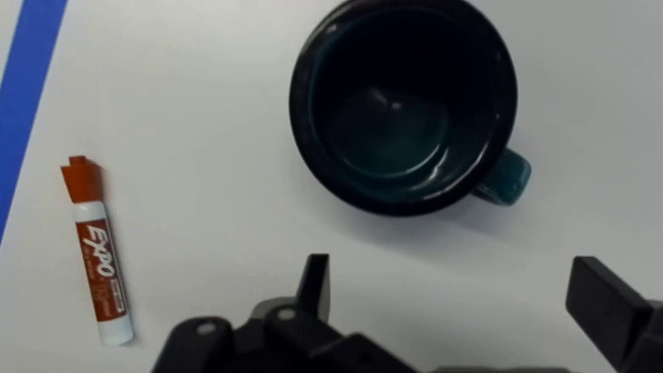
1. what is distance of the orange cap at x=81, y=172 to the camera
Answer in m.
0.269
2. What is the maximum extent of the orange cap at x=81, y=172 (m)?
0.028
